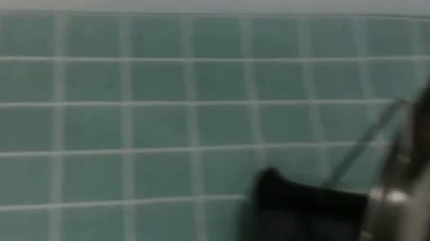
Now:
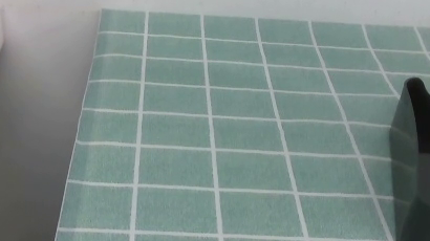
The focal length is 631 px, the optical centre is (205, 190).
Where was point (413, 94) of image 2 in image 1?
[263, 186]
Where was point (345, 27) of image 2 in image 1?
[223, 23]
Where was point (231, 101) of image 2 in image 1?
[81, 173]
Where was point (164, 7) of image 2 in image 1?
[12, 8]
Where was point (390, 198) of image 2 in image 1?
out of view
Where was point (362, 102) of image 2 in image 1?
[222, 160]
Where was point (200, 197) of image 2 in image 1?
out of view
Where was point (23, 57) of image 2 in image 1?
out of view
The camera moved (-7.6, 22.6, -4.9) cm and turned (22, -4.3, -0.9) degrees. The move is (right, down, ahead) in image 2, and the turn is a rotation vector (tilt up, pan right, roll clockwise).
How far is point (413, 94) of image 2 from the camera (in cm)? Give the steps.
Same point in image 1: (263, 186)
Lens distortion: small
Without the rotation = (263, 186) rotated by (-22, 4.3, 0.9) degrees = (316, 443)
Parallax in y = 443 − 94 = 349 px
Pixels from centre = 443 − 190 = 253 px
Depth = (focal length × move down − pixels from centre × move ahead) ÷ parallax = (631 × 22.6 − 253 × (-4.9)) ÷ 349 = (14260.6 − (-1239.7)) ÷ 349 = 15500.3 ÷ 349 = 44.4 cm
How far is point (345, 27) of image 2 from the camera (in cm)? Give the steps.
Same point in image 1: (223, 23)
Lens distortion: small
Without the rotation = (223, 23) rotated by (-22, 4.3, 0.9) degrees = (271, 270)
Parallax in y = 270 − 27 = 243 px
Pixels from centre = 270 − 190 = 80 px
Depth = (focal length × move down − pixels from centre × move ahead) ÷ parallax = (631 × 22.6 − 80 × (-4.9)) ÷ 243 = (14260.6 − (-392)) ÷ 243 = 14652.6 ÷ 243 = 60.3 cm
